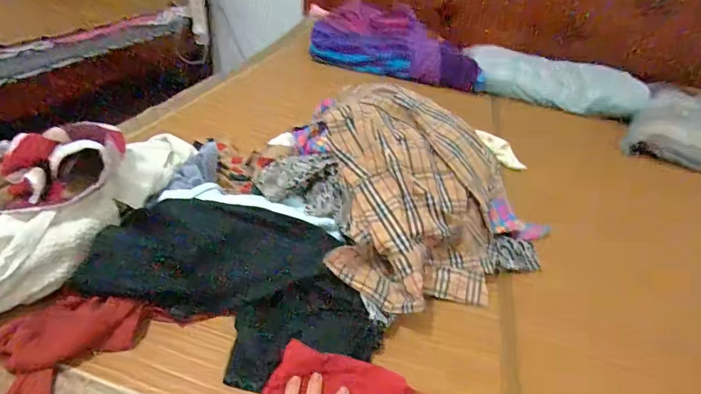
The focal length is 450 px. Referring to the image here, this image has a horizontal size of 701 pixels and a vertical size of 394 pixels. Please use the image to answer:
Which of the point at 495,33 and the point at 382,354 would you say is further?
the point at 495,33

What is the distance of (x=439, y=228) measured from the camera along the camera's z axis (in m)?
0.694

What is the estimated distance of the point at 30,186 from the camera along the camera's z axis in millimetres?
582

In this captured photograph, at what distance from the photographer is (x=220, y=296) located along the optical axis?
63.1cm

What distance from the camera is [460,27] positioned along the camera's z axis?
1864 millimetres

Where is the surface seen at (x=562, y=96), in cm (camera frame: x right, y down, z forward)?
(79.4, -37.8, 167.7)

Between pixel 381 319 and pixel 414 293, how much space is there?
0.198 feet

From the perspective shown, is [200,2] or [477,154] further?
[200,2]

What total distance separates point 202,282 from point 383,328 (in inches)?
10.34

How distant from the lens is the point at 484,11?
182.6cm

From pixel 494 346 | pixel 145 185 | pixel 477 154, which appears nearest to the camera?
pixel 494 346

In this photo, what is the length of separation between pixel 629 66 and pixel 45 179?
188.9cm

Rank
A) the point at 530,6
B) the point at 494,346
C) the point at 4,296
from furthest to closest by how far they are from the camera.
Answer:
the point at 530,6 → the point at 494,346 → the point at 4,296

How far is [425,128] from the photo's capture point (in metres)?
0.793

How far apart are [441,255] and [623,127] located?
1159 mm

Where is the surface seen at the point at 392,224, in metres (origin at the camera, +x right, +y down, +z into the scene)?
(0.062, 0.040, 0.655)

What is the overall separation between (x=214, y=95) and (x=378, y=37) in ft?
2.763

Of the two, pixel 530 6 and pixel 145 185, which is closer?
pixel 145 185

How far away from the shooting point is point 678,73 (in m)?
1.623

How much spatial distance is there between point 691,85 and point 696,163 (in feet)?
1.650

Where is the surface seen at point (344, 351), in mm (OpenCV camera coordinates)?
(-7, 207, 596)

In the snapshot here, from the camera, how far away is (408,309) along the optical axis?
2.035 ft

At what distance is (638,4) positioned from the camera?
1.631 metres
